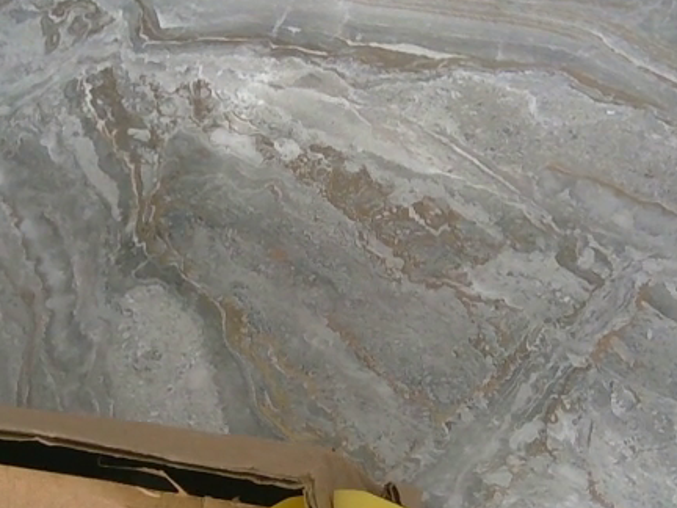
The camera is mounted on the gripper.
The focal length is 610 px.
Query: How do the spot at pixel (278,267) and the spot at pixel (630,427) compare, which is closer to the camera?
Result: spot at pixel (630,427)
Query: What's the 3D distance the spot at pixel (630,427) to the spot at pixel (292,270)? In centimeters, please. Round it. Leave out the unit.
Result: 17
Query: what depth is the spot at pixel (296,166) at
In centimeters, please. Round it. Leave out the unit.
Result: 34
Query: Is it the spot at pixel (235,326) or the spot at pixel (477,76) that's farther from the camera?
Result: spot at pixel (477,76)
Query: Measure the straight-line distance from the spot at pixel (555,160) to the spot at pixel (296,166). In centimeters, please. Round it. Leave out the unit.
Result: 14
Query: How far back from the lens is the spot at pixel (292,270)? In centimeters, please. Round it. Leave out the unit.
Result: 31
